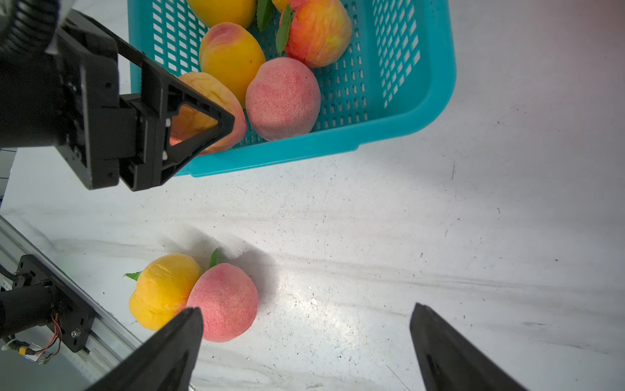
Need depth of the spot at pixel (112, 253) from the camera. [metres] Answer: 0.345 m
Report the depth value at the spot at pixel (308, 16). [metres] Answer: 0.200 m
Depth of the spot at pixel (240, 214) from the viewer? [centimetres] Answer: 29.0 cm
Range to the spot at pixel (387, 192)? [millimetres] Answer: 242 mm
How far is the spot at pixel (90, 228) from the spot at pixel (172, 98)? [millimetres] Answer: 372 mm
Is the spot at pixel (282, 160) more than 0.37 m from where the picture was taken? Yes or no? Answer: no
